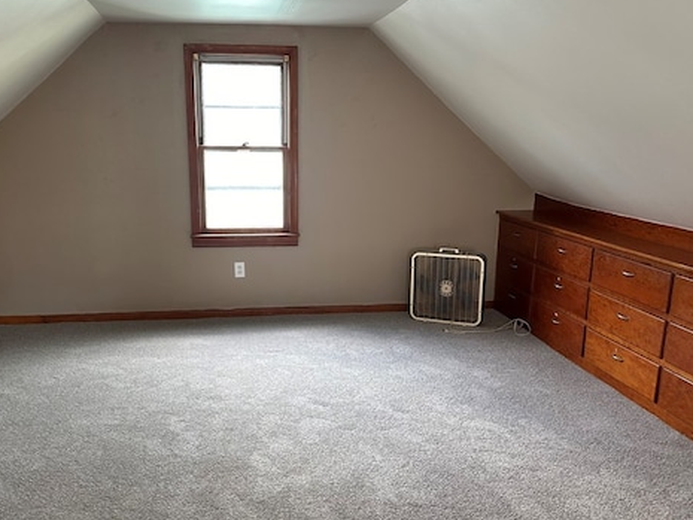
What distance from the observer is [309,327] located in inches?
174

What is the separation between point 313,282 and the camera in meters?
4.70

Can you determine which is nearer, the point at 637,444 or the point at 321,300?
the point at 637,444

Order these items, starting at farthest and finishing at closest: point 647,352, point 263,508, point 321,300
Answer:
point 321,300 → point 647,352 → point 263,508

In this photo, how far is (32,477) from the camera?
2.43 meters

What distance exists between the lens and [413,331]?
437 centimetres

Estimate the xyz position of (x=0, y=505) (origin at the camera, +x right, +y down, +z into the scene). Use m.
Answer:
(-1.23, 0.88, 2.23)

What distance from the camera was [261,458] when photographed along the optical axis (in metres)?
2.63

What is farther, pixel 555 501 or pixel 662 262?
pixel 662 262

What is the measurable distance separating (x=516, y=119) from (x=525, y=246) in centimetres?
98

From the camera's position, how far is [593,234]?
3803 millimetres

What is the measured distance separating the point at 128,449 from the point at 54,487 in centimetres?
36

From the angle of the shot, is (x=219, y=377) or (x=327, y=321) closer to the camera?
(x=219, y=377)

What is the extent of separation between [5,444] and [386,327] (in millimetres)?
2503

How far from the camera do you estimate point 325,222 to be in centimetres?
463

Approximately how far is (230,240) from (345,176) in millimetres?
912

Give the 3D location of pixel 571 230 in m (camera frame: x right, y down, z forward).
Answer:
(1.31, -0.17, 3.96)

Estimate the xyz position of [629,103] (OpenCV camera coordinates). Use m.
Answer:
(1.13, -0.63, 2.75)

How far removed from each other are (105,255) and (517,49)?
291 centimetres

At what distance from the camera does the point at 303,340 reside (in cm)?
413

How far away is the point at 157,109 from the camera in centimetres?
429

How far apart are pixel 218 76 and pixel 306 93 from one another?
0.60 meters

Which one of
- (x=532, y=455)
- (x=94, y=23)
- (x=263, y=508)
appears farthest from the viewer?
(x=94, y=23)
